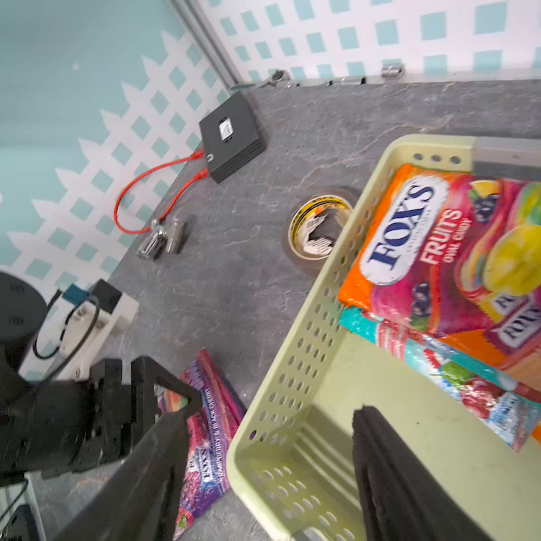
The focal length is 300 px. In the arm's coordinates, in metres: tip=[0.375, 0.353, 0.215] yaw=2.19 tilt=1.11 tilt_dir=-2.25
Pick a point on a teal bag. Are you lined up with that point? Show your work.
Teal bag: pixel (490, 373)
Where the gripper would land if lowered straight down: (387, 462)
Offset right in the picture ≈ 0.080 m
Offset up in the picture ≈ 0.040 m
Picture right, in the arm's axes = (cos(yaw), sin(yaw)) = (cos(2.19), sin(2.19)) = (-0.580, 0.814)
Picture up, in the arm's axes = (-sin(yaw), cos(yaw)) = (-0.814, -0.580)
Move = offset right · picture right + offset up · picture up = 0.080 · (-0.580, 0.814) + 0.040 · (-0.814, -0.580) = (-0.079, 0.042) m
New position = tip + move = (0.375, 0.353) + (-0.079, 0.042) = (0.296, 0.395) m
Distance to move = √((-0.079)² + 0.042²) = 0.089 m
Lined up (within 0.02 m)? 0.089 ≥ 0.02, so no
